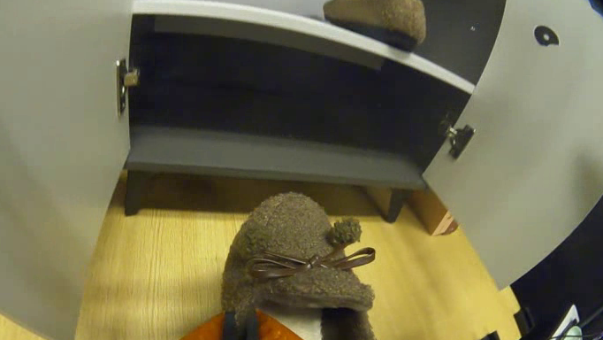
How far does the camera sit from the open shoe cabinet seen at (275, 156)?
0.394 m

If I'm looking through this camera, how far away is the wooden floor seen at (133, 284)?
0.289 m

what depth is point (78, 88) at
0.144 m

